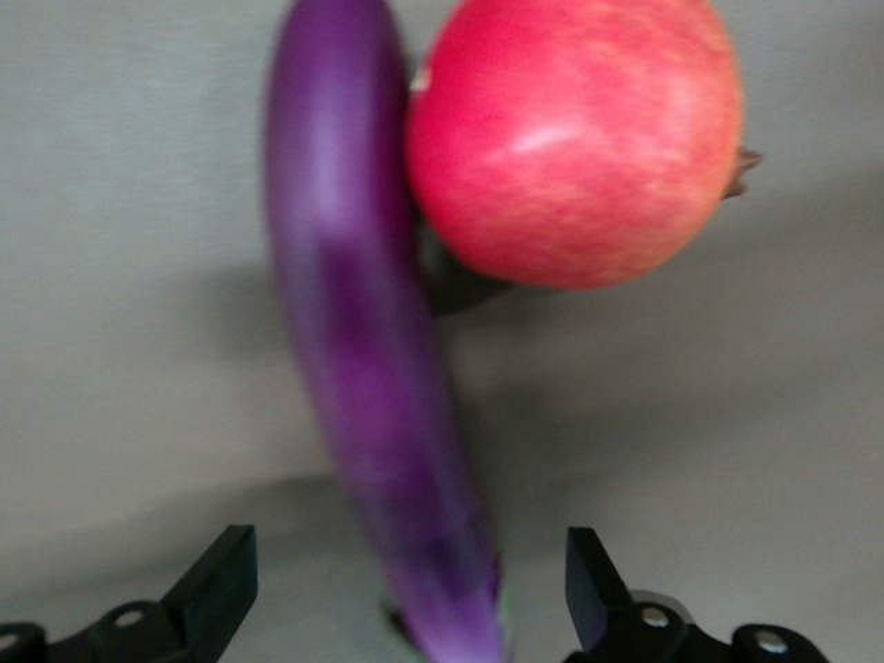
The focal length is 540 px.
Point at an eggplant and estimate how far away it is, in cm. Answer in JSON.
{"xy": [341, 227], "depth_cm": 12.8}
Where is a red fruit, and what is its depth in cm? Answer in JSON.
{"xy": [572, 131], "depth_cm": 10.8}
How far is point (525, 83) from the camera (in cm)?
10.8
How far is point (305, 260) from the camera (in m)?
0.130
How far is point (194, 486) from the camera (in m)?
0.174
